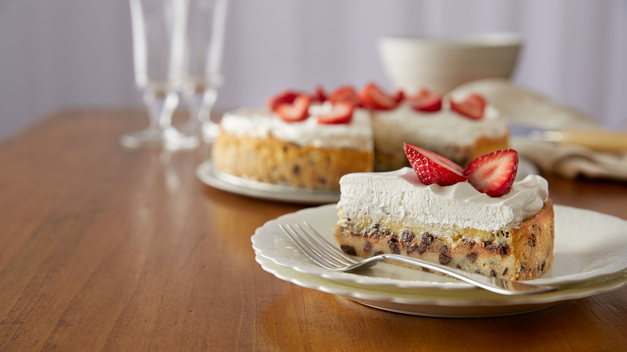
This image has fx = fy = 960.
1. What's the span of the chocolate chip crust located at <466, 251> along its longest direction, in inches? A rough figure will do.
roughly 5 in
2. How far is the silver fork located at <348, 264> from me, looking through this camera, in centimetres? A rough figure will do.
roughly 51 cm
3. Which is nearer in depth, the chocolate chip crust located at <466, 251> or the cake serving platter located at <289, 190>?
the chocolate chip crust
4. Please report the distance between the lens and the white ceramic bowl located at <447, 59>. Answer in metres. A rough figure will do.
roughly 1.11 m
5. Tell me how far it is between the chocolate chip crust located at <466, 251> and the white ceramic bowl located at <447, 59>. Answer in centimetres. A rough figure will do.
roughly 62 cm
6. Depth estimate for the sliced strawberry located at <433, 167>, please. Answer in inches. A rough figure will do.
roughly 21 in
